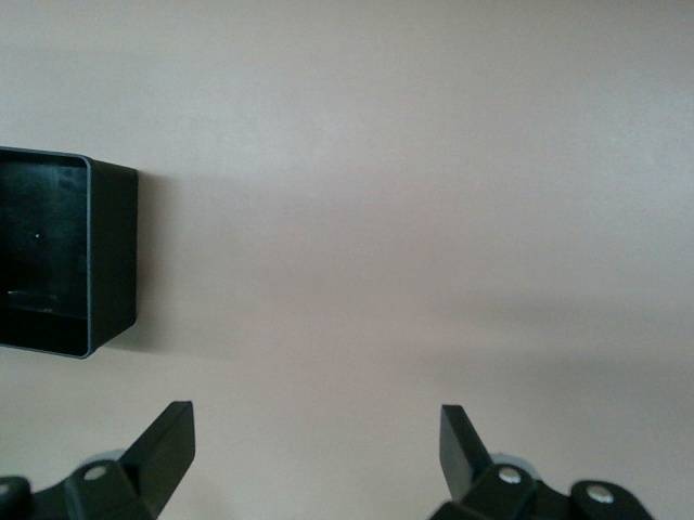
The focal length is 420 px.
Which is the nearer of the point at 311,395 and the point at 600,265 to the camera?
the point at 600,265

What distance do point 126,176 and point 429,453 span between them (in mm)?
542

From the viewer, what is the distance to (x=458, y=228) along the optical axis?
0.52 metres

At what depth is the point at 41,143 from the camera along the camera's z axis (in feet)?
1.89

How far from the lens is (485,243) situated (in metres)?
0.52

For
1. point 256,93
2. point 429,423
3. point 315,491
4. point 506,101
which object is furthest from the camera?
point 315,491

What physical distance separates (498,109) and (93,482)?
1.679 feet

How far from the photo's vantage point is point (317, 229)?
541mm

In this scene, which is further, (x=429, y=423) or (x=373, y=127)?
(x=429, y=423)

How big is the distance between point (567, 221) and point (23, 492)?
1.751 feet

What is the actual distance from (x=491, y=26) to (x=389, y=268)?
30.6 cm

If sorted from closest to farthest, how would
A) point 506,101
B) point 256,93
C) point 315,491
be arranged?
1. point 506,101
2. point 256,93
3. point 315,491

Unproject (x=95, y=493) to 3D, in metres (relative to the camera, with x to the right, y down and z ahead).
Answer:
(-0.060, 0.055, 0.098)

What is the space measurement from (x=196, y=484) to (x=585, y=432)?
0.55m

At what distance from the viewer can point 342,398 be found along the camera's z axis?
0.57m

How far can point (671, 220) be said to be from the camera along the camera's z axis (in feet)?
1.59

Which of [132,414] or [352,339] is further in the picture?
[132,414]

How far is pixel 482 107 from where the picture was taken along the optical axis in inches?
19.40

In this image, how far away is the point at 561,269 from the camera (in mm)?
508

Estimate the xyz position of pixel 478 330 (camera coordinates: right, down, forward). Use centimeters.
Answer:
(16.4, 8.8, 53.3)

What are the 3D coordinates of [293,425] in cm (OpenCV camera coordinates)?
(-7.9, 23.0, 58.7)

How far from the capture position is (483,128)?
0.50 metres

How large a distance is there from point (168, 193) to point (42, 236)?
0.653ft
